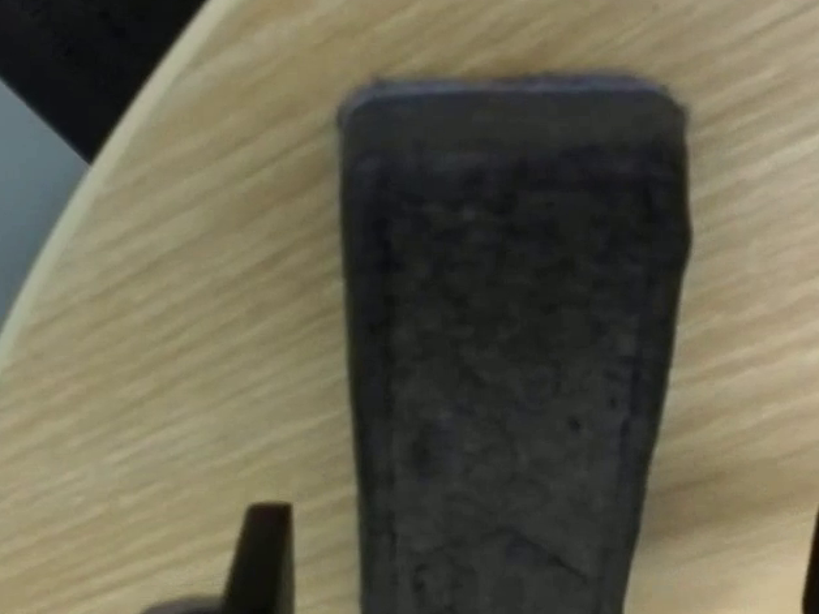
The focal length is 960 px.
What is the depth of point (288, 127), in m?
0.149
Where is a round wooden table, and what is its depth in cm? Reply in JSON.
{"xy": [151, 443], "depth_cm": 18.6}
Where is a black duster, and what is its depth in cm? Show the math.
Pixel: (517, 389)
Opposite edges: (353, 413), (664, 402)
Size in pixels = sqrt((664 - 353)^2 + (413 - 402)^2) = 311 px
True size: about 5.0 cm
Depth = focal length * true size / size in pixels = 960 * 5.0 / 311 = 15.4 cm
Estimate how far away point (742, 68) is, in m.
0.143
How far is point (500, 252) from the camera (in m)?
0.136
